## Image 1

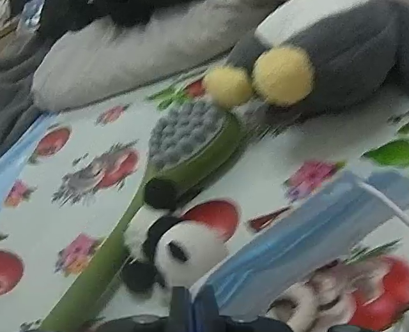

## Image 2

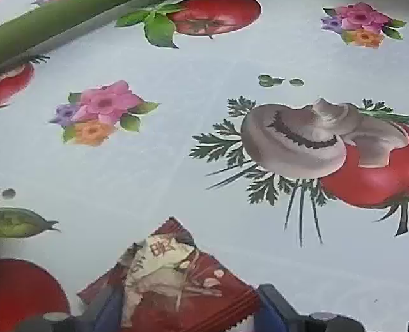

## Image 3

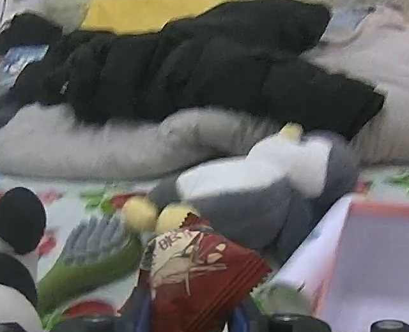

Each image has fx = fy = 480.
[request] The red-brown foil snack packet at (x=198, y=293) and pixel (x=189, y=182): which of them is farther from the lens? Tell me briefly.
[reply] It would be pixel (x=189, y=182).
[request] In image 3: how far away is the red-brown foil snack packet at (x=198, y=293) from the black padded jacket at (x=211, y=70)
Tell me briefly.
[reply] Around 69.2 centimeters.
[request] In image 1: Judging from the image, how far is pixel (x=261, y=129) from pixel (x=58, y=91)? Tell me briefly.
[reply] It's about 42.6 centimeters.
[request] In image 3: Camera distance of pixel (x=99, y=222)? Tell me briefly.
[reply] Around 61.8 centimeters.
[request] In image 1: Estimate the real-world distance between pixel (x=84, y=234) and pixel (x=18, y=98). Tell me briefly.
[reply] That's roughly 52.5 centimeters.
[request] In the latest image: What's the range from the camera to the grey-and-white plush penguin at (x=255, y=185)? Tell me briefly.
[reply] It's 55.5 centimeters away.
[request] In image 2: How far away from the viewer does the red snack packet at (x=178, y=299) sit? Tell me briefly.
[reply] It's 13.2 centimeters away.
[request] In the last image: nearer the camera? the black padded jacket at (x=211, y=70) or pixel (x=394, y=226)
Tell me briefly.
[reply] The closer one is pixel (x=394, y=226).
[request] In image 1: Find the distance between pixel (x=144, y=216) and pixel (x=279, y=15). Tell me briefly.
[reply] Approximately 24.4 centimeters.
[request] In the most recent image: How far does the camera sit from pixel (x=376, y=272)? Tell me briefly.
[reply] Its depth is about 48.8 centimeters.
